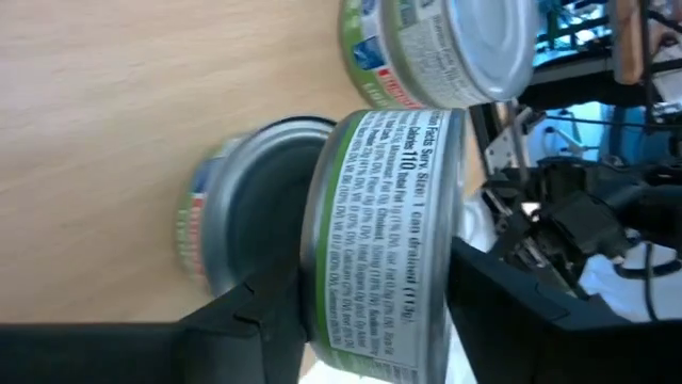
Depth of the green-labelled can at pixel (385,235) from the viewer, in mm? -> Approximately 84 millimeters.
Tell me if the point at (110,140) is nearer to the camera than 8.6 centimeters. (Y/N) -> N
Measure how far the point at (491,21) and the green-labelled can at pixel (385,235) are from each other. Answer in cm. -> That's roughly 14.1 centimeters.
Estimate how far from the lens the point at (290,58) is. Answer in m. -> The point at (290,58) sits about 0.180 meters away.
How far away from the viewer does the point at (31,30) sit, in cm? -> Close to 11.3 centimeters.
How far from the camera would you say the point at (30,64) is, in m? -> Looks like 0.113 meters.
